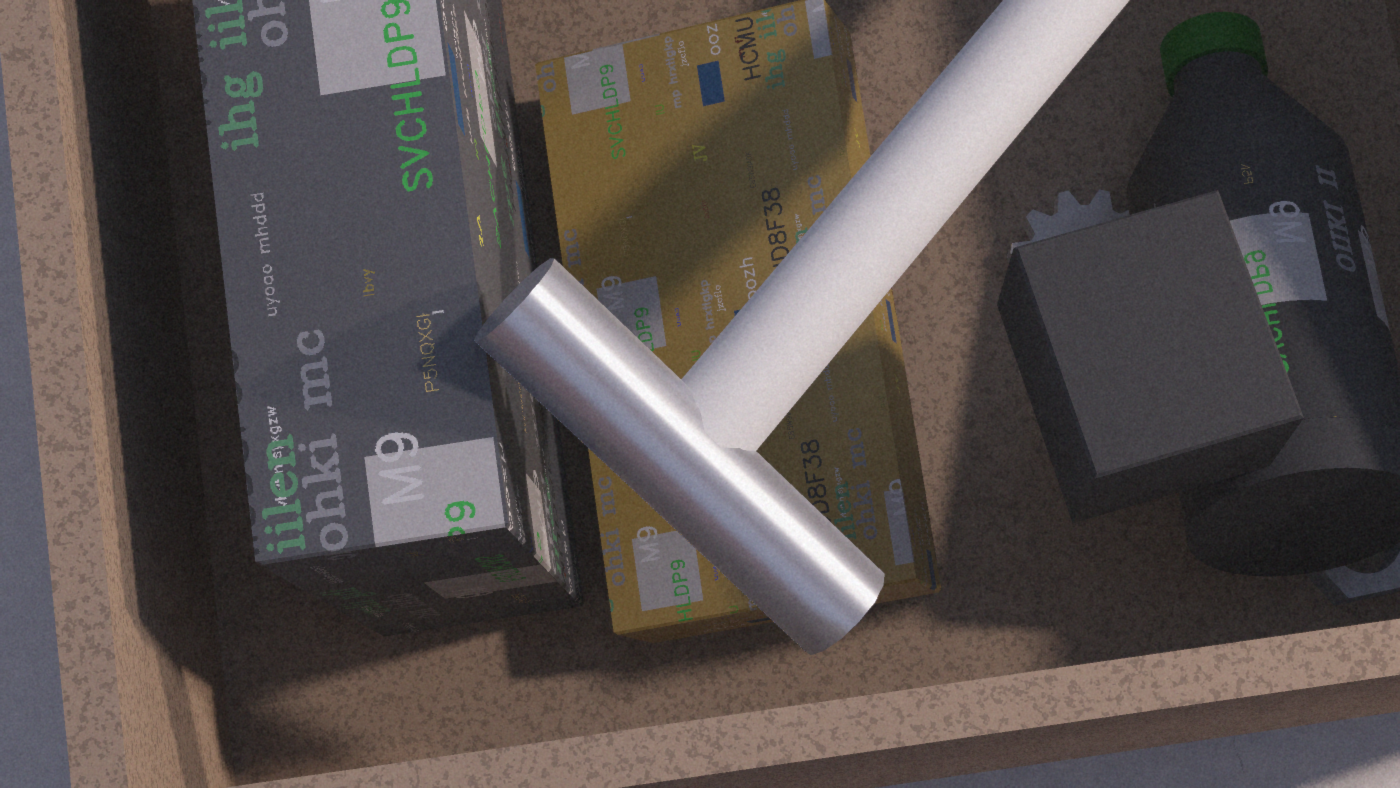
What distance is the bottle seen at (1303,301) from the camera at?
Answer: 72.3 centimeters.
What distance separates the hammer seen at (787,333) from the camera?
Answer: Close to 63.5 centimeters.
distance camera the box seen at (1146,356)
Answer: That's 66.5 centimeters.
